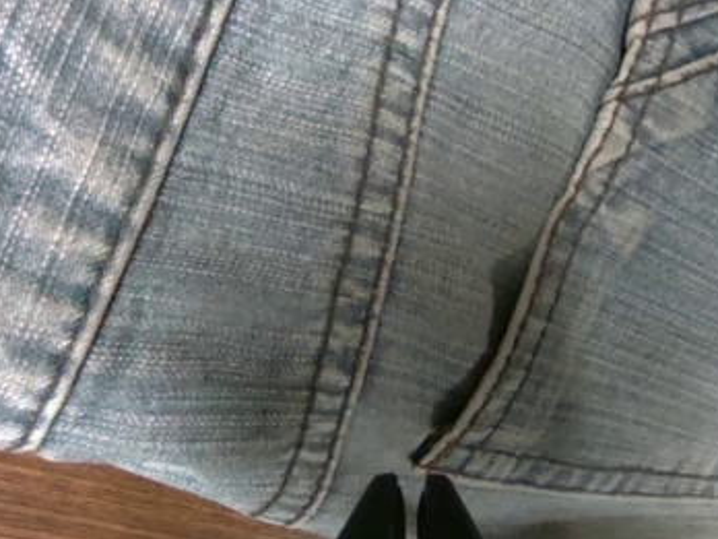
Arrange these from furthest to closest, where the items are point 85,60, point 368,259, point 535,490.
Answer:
point 535,490
point 368,259
point 85,60

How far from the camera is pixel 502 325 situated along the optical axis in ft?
0.40

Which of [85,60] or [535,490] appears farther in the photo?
[535,490]

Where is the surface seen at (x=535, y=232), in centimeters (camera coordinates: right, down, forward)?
(3.2, -0.7, 12.0)

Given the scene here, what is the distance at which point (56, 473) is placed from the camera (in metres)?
0.14

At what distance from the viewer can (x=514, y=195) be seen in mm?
117

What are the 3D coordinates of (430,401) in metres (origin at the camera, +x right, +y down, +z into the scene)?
(0.013, 0.024, 0.123)

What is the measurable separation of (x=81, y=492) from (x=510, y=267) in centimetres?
9.8

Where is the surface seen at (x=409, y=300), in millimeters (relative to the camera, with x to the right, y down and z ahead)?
(9, 5, 114)

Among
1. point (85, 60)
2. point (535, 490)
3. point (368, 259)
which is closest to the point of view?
point (85, 60)

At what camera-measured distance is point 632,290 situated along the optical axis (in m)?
0.13

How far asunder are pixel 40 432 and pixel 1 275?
0.02 meters

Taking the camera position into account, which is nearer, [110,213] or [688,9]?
[110,213]

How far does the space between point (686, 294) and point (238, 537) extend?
0.375 feet

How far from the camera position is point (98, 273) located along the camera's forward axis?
0.09 meters

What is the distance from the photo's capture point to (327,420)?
0.12 m

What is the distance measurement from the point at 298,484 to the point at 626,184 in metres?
0.08

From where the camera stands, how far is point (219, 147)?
0.318ft

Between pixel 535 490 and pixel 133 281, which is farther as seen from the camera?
pixel 535 490

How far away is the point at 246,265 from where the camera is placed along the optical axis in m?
0.10

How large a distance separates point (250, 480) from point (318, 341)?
0.03 meters

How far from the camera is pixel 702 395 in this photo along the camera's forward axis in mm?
152

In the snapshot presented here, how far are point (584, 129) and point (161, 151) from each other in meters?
0.07
